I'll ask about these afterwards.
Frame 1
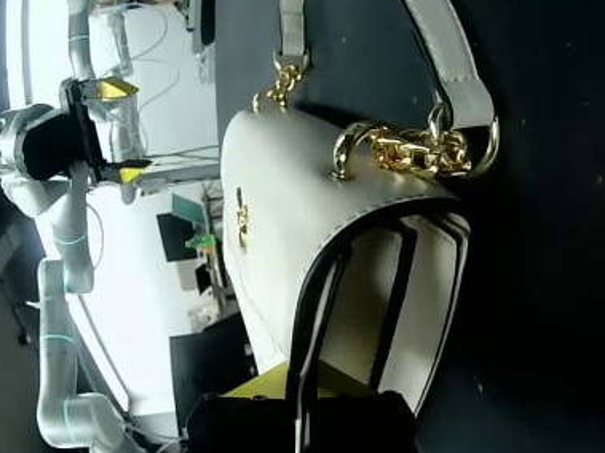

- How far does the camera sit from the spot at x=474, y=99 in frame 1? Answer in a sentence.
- The image puts the spot at x=474, y=99 in frame 1 at a depth of 3.1 in.
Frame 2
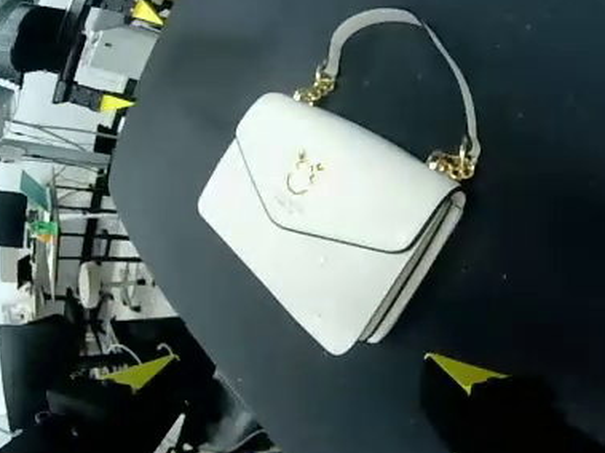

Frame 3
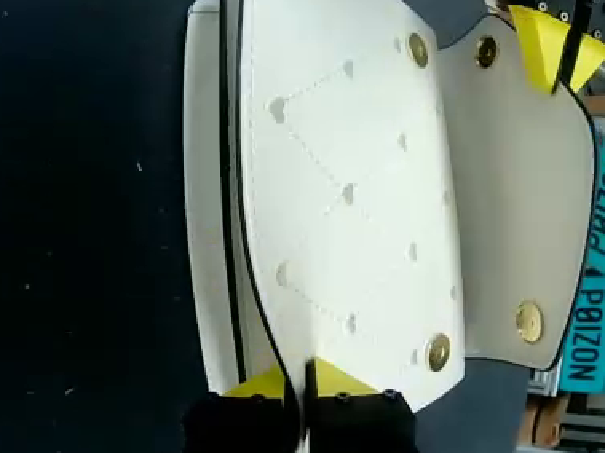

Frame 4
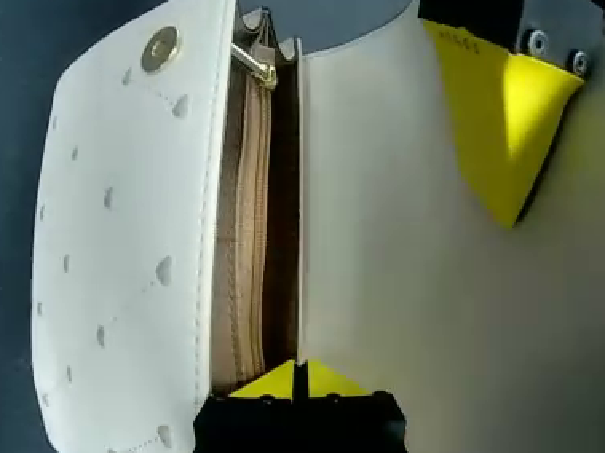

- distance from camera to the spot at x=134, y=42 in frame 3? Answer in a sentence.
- The estimated depth of the spot at x=134, y=42 in frame 3 from the camera is 4.5 in.
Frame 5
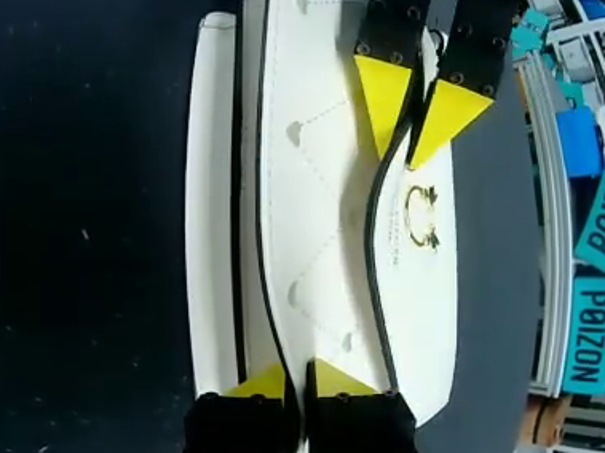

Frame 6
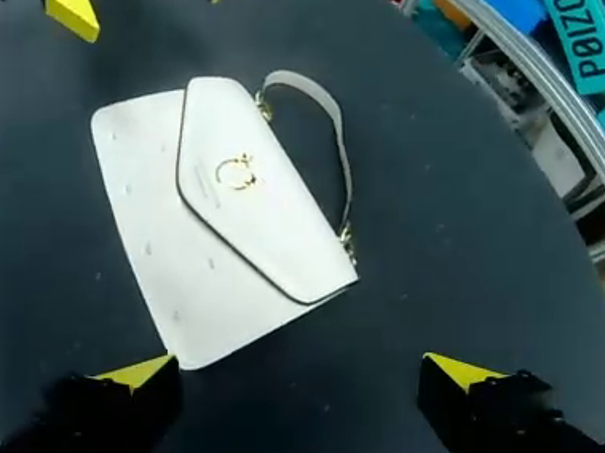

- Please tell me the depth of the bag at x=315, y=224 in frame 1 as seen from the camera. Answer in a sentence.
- Looking through the camera, the bag at x=315, y=224 in frame 1 is about 3.8 in away.
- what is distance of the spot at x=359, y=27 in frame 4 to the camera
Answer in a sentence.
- The depth at the spot at x=359, y=27 in frame 4 is 13.6 in.
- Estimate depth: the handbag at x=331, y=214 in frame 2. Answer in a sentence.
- The image puts the handbag at x=331, y=214 in frame 2 at a depth of 8.8 in.
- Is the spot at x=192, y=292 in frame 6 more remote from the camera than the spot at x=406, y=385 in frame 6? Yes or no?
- No
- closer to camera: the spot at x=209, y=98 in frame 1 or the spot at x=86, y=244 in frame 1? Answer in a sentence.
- Between the spot at x=209, y=98 in frame 1 and the spot at x=86, y=244 in frame 1, the one more in the foreground is the spot at x=86, y=244 in frame 1.
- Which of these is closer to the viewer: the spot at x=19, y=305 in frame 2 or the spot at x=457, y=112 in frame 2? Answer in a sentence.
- Comparing how far the spot at x=19, y=305 in frame 2 and the spot at x=457, y=112 in frame 2 are from the camera, the nearer is the spot at x=457, y=112 in frame 2.
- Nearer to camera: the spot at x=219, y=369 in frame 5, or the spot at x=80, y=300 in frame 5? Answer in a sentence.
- Between the spot at x=219, y=369 in frame 5 and the spot at x=80, y=300 in frame 5, the one closer to the camera is the spot at x=80, y=300 in frame 5.
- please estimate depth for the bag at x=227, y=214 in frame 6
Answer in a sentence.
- The bag at x=227, y=214 in frame 6 is at a depth of 8.2 in.
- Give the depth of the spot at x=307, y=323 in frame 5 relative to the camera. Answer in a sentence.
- Relative to the camera, the spot at x=307, y=323 in frame 5 sits at a depth of 4.2 in.
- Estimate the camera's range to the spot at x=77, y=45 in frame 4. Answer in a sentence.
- The spot at x=77, y=45 in frame 4 lies at roughly 6.2 in from the camera.
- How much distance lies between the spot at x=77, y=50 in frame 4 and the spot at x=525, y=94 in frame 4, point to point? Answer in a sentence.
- The Euclidean distance from the spot at x=77, y=50 in frame 4 to the spot at x=525, y=94 in frame 4 measures 9.2 in.
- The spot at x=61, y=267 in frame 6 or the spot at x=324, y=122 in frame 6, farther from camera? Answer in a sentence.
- Of the spot at x=61, y=267 in frame 6 and the spot at x=324, y=122 in frame 6, the more distant from the viewpoint is the spot at x=324, y=122 in frame 6.
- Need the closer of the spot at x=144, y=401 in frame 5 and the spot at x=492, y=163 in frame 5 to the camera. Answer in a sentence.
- Of the spot at x=144, y=401 in frame 5 and the spot at x=492, y=163 in frame 5, nearest the camera position is the spot at x=144, y=401 in frame 5.
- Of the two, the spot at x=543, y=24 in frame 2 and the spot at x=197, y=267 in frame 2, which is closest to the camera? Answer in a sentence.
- Of the spot at x=543, y=24 in frame 2 and the spot at x=197, y=267 in frame 2, the shallower in depth is the spot at x=543, y=24 in frame 2.
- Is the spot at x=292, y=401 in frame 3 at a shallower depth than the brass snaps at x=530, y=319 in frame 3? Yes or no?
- Yes
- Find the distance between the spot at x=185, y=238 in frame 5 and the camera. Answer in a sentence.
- The spot at x=185, y=238 in frame 5 sits 5.0 in from the camera.
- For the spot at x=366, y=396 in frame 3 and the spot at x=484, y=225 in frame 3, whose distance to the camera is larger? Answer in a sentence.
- Comparing how far the spot at x=366, y=396 in frame 3 and the spot at x=484, y=225 in frame 3 are from the camera, the farther is the spot at x=484, y=225 in frame 3.
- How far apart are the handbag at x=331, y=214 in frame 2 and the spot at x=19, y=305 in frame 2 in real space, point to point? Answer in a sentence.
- The handbag at x=331, y=214 in frame 2 and the spot at x=19, y=305 in frame 2 sit about 158.2 in from each other.
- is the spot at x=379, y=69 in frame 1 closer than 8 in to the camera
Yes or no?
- Yes
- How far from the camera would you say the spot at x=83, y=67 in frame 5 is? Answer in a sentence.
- In camera coordinates, the spot at x=83, y=67 in frame 5 has a depth of 4.0 in.
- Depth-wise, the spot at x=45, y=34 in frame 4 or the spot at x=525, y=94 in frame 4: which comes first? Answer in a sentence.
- From the camera's viewpoint, the closer of the spot at x=45, y=34 in frame 4 and the spot at x=525, y=94 in frame 4 is the spot at x=525, y=94 in frame 4.
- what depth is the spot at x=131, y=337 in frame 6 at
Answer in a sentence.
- Seen from the camera, the spot at x=131, y=337 in frame 6 lies at a depth of 8.5 in.
